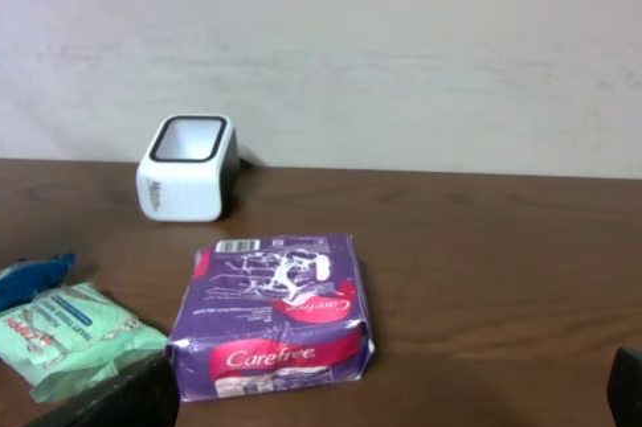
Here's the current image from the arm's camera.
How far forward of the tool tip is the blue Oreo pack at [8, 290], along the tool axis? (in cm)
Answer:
Looks like 19.9 cm.
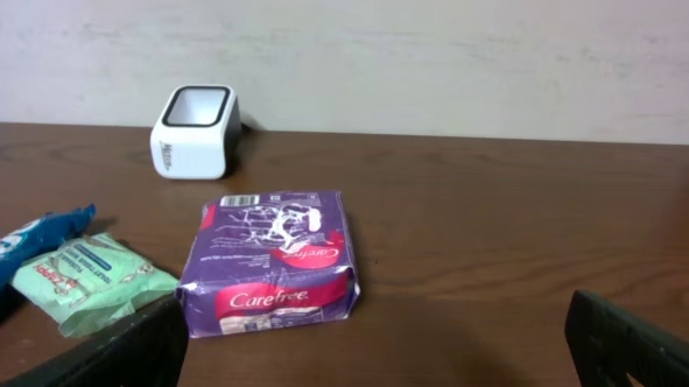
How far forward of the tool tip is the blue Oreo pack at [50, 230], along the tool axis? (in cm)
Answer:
Looks like 21.2 cm.
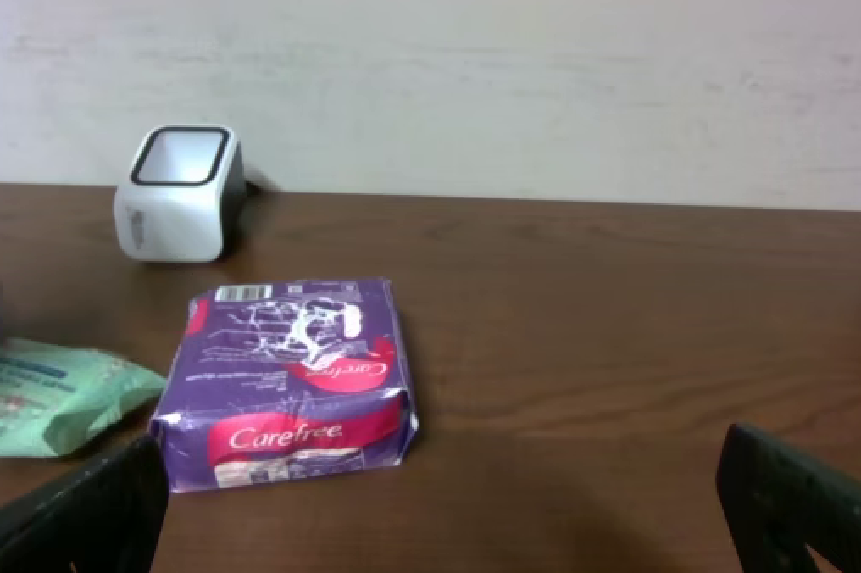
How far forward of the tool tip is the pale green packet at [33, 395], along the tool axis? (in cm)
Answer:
Looks like 16.4 cm.
